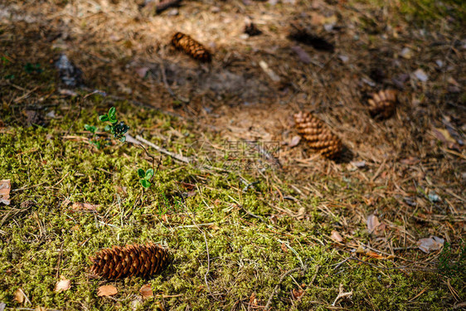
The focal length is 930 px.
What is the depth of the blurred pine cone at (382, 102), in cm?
159.8
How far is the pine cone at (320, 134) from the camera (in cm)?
150.7
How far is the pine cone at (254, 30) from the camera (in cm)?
181.0
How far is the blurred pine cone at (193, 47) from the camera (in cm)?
163.0
